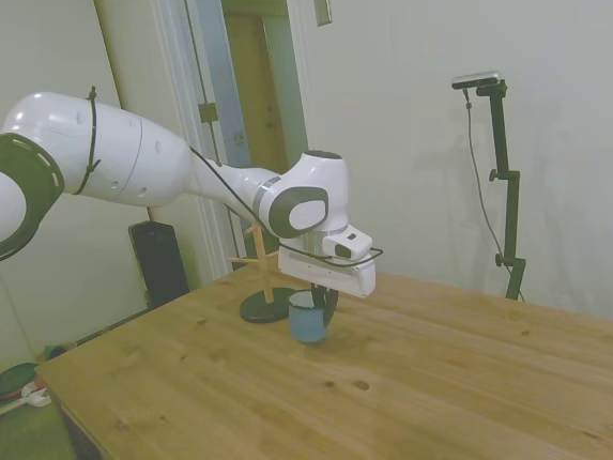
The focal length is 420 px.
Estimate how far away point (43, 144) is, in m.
0.412
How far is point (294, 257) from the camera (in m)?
0.811
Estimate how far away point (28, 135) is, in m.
0.407
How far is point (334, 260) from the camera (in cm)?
74.5
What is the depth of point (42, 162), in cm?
39.6
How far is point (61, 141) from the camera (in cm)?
42.2
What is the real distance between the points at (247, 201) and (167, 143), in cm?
20.4
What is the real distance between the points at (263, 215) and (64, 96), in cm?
29.9
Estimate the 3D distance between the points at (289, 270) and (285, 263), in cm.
1.5
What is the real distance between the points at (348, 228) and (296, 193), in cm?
15.1
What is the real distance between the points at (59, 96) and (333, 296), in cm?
54.3
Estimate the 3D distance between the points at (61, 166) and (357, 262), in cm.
45.4
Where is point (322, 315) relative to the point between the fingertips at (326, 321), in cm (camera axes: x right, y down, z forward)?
-0.8, -1.7, -1.6
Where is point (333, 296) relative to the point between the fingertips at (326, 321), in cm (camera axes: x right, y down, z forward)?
1.4, -5.8, -3.8
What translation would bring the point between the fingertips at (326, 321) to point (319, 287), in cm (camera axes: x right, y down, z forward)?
-1.3, -7.5, -3.4
